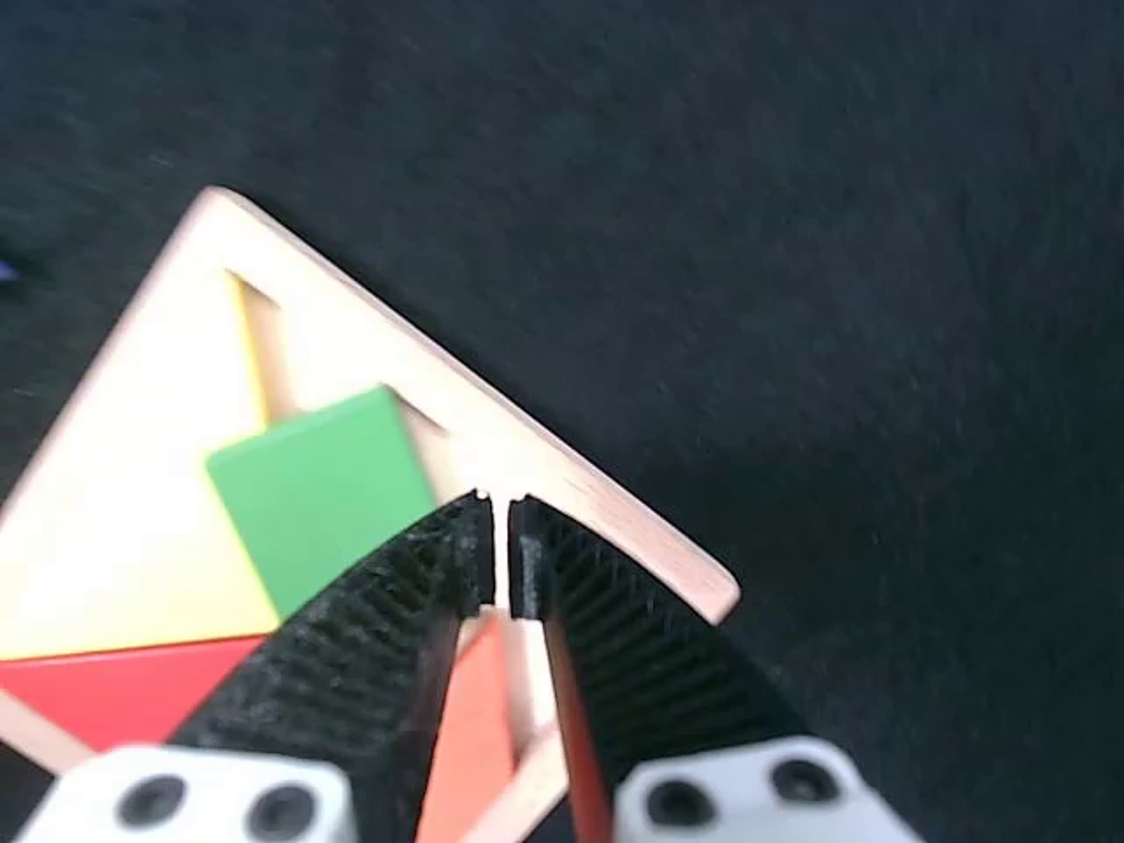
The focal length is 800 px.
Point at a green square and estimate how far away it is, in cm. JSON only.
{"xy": [325, 492], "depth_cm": 15.4}
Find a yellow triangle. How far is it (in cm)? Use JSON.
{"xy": [106, 547], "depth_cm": 15.9}
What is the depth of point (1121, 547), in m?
0.162
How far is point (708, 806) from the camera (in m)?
0.074
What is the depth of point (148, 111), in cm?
14.4
